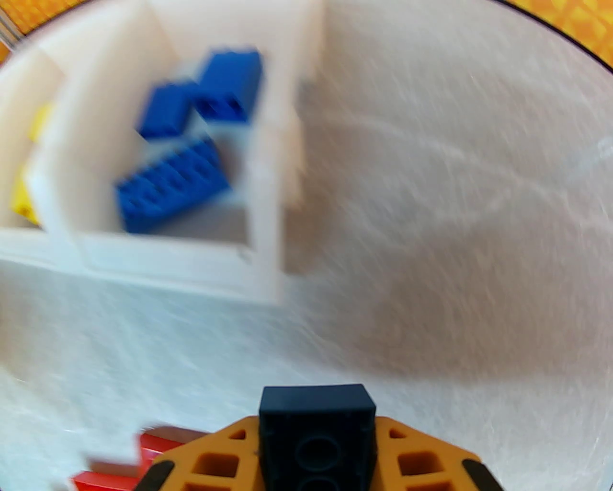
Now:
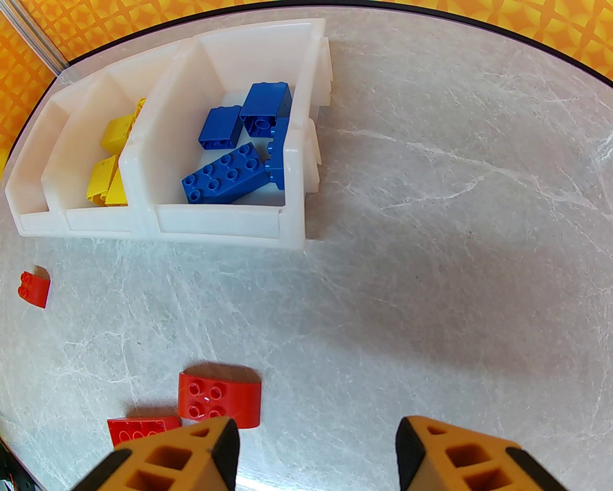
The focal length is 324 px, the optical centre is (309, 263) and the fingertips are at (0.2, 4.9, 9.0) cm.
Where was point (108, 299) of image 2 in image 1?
[48, 335]
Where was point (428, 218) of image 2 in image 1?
[443, 247]
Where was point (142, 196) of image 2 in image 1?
[59, 223]
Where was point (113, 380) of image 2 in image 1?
[67, 429]
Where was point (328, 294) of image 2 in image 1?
[312, 351]
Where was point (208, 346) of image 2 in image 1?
[163, 406]
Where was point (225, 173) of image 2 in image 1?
[171, 181]
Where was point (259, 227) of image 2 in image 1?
[213, 272]
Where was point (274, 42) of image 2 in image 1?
out of view
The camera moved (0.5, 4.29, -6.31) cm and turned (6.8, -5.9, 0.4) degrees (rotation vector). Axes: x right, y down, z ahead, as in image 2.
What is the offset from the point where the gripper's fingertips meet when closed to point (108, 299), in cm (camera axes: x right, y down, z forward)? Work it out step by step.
Same point in image 1: (48, 335)
Lens distortion: too large to triangulate
Depth ≈ 24.5 cm
Right of the camera ≈ -18.1 cm
Down from the camera ≈ 3.2 cm
From the fingertips = (right, down, depth) - fingertips = (-18.1, 3.2, 24.5) - (0.2, 4.9, 9.0) = (-18.3, -1.7, 15.5) cm
Would the fingertips close on that exact spot? no
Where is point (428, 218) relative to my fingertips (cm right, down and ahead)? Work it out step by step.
Same point in image 1: (443, 247)
Lens distortion: small
Corrected for the turn = (443, 247) rotated by (-6.8, 5.9, -0.4) degrees = (484, 285)
Disparity in y = 285 - 218 = 67 px
Pixels from centre = 285 - 263 = 22 px
Depth = (focal length * move down - pixels from centre * move ahead) / disparity = (324 * 4.29 - 22 * (-6.31)) / 67 = (1389.96 - (-138.82)) / 67 = 1528.78 / 67 = 22.8 cm
Right of the camera ≈ 8.8 cm
Down from the camera ≈ -3.4 cm
From the fingertips = (right, down, depth) - fingertips = (8.8, -3.4, 22.8) - (0.2, 4.9, 9.0) = (8.6, -8.3, 13.8) cm
Would the fingertips close on that exact spot? no
